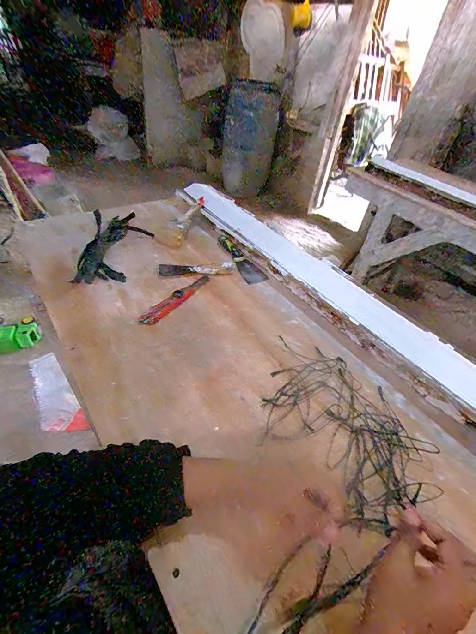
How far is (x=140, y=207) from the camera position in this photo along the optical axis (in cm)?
90.9

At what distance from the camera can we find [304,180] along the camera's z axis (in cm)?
260.5

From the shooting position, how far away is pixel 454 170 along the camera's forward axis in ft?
5.695

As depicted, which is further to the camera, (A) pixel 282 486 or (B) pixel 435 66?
(B) pixel 435 66

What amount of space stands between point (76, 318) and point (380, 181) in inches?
51.26

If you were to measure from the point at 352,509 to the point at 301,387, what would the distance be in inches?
7.00

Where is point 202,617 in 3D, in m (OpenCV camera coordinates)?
(-0.035, 0.295, 0.288)

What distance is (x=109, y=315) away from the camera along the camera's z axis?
55.8cm

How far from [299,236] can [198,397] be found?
2401 millimetres

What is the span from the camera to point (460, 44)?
1.471 meters

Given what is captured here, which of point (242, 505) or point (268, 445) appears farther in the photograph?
point (268, 445)

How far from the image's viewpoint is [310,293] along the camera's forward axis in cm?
61.7

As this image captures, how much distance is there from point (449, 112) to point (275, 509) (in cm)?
201.6

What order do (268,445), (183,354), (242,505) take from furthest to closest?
(183,354), (268,445), (242,505)

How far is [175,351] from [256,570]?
0.318 metres

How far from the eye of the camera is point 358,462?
40.8cm

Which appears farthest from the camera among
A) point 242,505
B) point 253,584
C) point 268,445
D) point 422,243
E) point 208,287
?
point 422,243

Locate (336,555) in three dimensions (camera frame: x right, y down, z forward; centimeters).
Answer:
(11.1, 27.0, 33.2)

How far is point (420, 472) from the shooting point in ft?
1.290

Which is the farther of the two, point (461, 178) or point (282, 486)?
point (461, 178)

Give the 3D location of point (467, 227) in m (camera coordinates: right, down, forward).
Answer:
(0.857, -0.334, 1.096)

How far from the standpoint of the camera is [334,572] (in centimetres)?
32.0

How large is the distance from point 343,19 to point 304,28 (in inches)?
10.97
